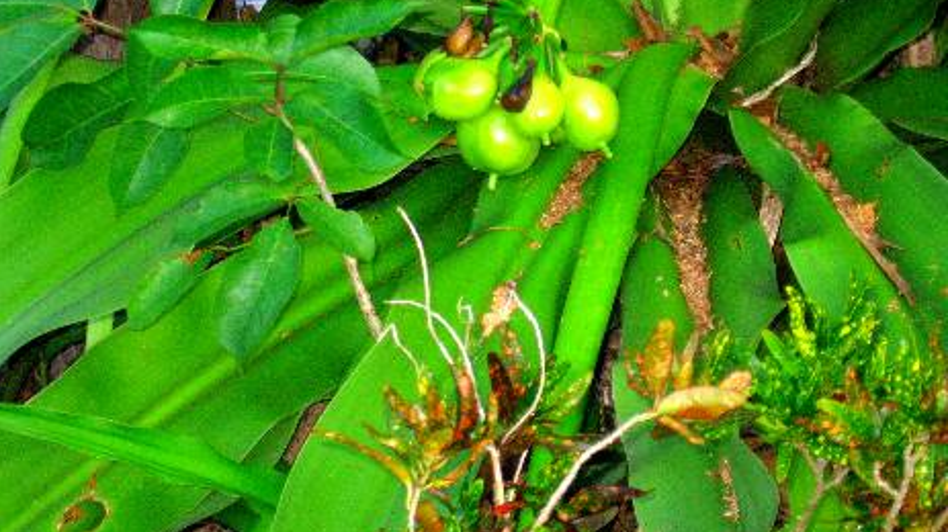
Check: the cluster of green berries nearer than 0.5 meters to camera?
no
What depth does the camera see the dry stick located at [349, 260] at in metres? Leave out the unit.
1.22
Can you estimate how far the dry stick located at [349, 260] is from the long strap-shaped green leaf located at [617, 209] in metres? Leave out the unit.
0.17
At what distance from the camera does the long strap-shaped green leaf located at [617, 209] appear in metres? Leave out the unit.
1.22
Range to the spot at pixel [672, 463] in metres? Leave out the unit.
1.15
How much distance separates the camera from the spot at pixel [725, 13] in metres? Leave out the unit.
1.42
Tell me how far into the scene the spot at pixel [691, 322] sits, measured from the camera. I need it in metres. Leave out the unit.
1.26
